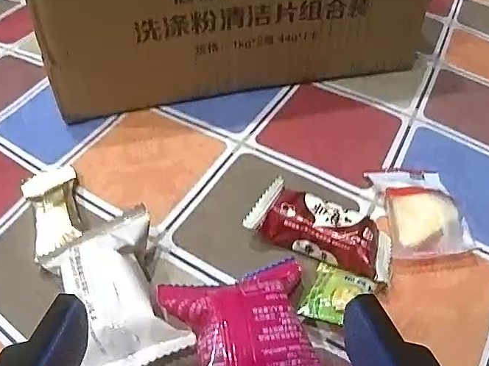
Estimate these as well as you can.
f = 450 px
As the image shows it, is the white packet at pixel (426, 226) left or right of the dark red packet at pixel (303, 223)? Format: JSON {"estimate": "right"}
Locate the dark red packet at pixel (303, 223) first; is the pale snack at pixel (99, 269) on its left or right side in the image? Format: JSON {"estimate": "left"}
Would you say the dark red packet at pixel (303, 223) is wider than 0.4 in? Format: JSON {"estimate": true}
